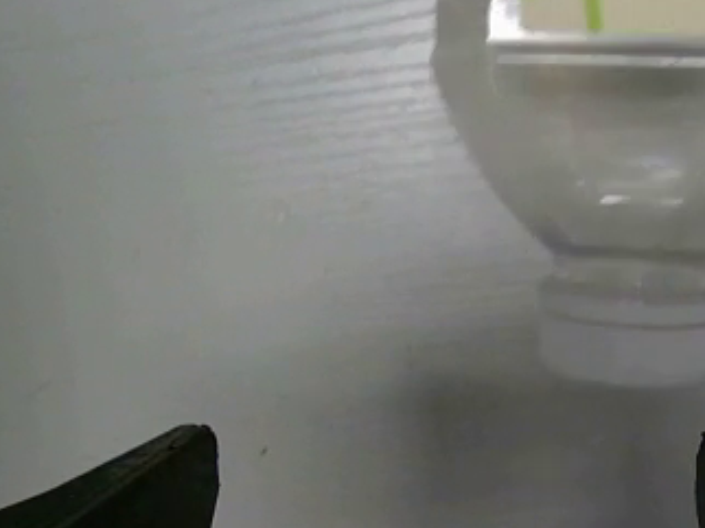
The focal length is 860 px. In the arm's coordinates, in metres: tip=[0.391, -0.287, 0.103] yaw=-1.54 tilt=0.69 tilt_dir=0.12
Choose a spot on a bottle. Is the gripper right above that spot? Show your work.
Bottle: pixel (662, 5)
Where the gripper would land: (489, 351)
Offset right in the picture ≈ 0.034 m
Offset up in the picture ≈ 0.073 m
Picture right, in the arm's axes = (cos(yaw), sin(yaw)) = (cos(-1.54), sin(-1.54)) = (0.031, -1.000)
Picture up, in the arm's axes = (-sin(yaw), cos(yaw)) = (1.000, 0.031)
Move = offset right · picture right + offset up · picture up = 0.034 · (0.031, -1.000) + 0.073 · (1.000, 0.031) = (0.074, -0.032) m
New position = tip + move = (0.391, -0.287) + (0.074, -0.032) = (0.465, -0.319) m
Distance to move = √(0.074² + (-0.032)²) = 0.081 m
Lined up (within 0.02 m)? 0.081 ≥ 0.02, so no
